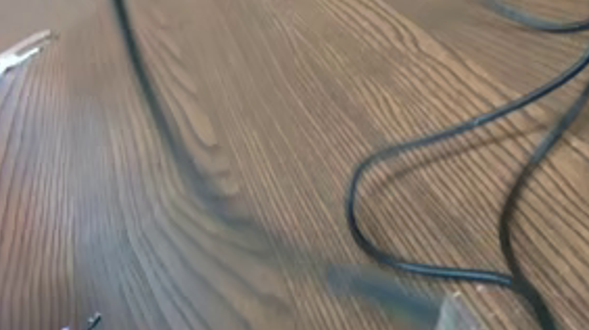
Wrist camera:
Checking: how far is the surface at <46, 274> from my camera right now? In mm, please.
494 millimeters.
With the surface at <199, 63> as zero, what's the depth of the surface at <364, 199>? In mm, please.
-245 millimeters.
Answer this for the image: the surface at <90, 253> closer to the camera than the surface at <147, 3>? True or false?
True.
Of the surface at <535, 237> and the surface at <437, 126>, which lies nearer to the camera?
The surface at <535, 237>.
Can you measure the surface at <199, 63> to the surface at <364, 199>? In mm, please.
293 millimeters.
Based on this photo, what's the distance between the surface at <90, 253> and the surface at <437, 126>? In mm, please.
250 millimeters.
